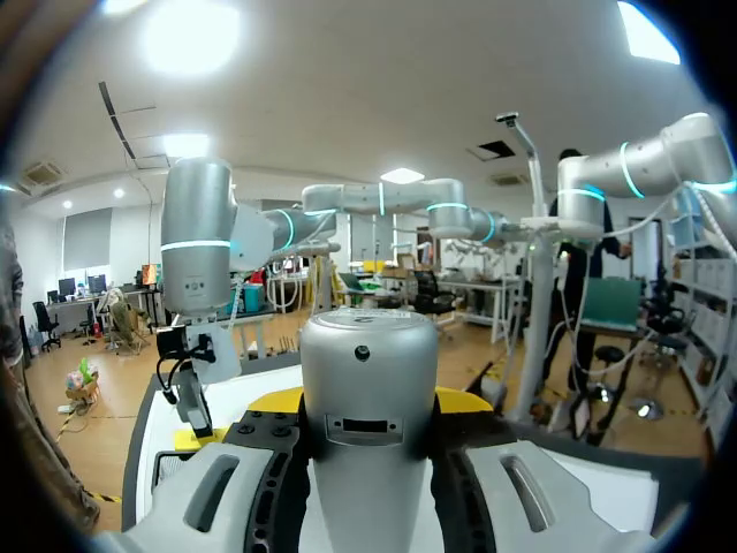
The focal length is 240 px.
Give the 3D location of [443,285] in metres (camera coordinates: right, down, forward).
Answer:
(1.059, 0.000, 3.630)

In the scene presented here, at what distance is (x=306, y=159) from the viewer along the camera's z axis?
3.253 m

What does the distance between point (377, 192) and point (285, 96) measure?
194.2 centimetres

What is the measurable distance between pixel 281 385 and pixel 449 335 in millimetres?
2994

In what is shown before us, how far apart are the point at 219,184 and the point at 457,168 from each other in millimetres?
4120

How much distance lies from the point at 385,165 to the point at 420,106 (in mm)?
1668

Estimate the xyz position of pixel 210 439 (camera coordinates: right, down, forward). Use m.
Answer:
(-0.212, 0.199, 0.213)

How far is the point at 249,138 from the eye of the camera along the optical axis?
7.737 feet

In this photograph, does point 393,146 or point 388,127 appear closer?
point 388,127

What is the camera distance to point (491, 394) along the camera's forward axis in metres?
1.125

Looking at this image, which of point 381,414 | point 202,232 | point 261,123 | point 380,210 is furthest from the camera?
point 261,123

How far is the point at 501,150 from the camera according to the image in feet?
8.766

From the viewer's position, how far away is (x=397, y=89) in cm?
169.6

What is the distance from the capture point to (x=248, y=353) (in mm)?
2316

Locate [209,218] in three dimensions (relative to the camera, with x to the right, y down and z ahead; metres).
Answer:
(-0.190, -0.077, 0.226)

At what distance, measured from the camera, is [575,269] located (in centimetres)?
77.6

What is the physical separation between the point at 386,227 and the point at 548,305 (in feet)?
15.589

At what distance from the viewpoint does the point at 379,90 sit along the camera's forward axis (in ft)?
5.657

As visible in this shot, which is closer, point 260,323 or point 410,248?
point 260,323

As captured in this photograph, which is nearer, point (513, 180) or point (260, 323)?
point (260, 323)

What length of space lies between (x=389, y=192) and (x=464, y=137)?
8.564 ft

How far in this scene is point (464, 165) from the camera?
133.53 inches

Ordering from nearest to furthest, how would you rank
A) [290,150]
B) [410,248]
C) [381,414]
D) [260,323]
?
[381,414] < [260,323] < [290,150] < [410,248]
